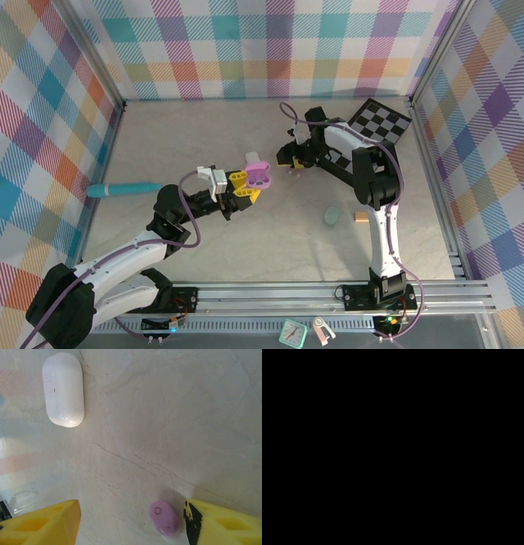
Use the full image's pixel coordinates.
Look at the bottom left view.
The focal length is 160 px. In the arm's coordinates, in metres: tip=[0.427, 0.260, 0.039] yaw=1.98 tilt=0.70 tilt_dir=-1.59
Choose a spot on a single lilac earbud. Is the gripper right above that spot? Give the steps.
Single lilac earbud: at (163, 517)
Where the gripper would land: (153, 492)
Offset right in the picture ≈ 0.012 m
Offset up in the picture ≈ -0.010 m
Picture right, in the arm's axes = (cos(yaw), sin(yaw)) = (cos(1.98), sin(1.98)) = (-0.398, 0.917)
Picture up, in the arm's axes = (-sin(yaw), cos(yaw)) = (-0.917, -0.398)
Move = offset right × picture right + offset up × picture up = 0.012 × (-0.398, 0.917) + (-0.010) × (-0.917, -0.398) = (0.004, 0.015) m
Target = tip + move = (0.427, 0.260) + (0.004, 0.015) = (0.431, 0.275) m
Distance to move = √(0.004² + 0.015²) = 0.016 m
Lined up (within 0.02 m)? 0.016 < 0.02, so yes
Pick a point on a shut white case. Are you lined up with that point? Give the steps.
Shut white case: at (63, 389)
Where the gripper would land: (153, 492)
Offset right in the picture ≈ -0.069 m
Offset up in the picture ≈ 0.074 m
Picture right, in the arm's axes = (cos(yaw), sin(yaw)) = (cos(1.98), sin(1.98)) = (-0.398, 0.917)
Picture up, in the arm's axes = (-sin(yaw), cos(yaw)) = (-0.917, -0.398)
Move = offset right × picture right + offset up × picture up = -0.069 × (-0.398, 0.917) + 0.074 × (-0.917, -0.398) = (-0.040, -0.093) m
Target = tip + move = (0.427, 0.260) + (-0.040, -0.093) = (0.387, 0.167) m
Distance to move = √((-0.040)² + (-0.093)²) = 0.101 m
Lined up (within 0.02 m)? 0.101 ≥ 0.02, so no
